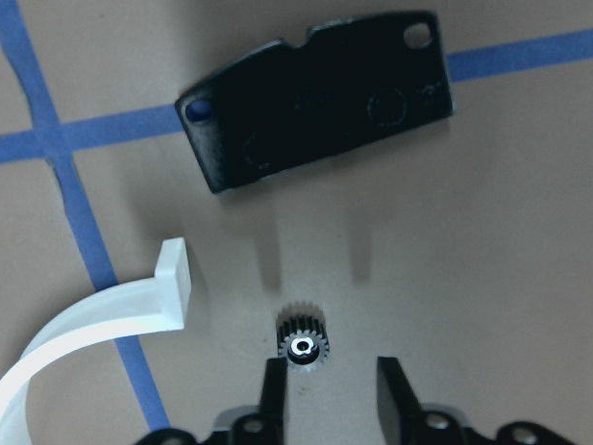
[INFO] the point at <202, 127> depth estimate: 14.9 cm.
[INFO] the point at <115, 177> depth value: 16.2 cm.
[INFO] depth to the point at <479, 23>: 15.2 cm.
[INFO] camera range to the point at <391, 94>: 14.9 cm.
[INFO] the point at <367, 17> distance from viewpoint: 14.1 cm.
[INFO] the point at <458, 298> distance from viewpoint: 19.1 cm.
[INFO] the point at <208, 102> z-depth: 14.7 cm.
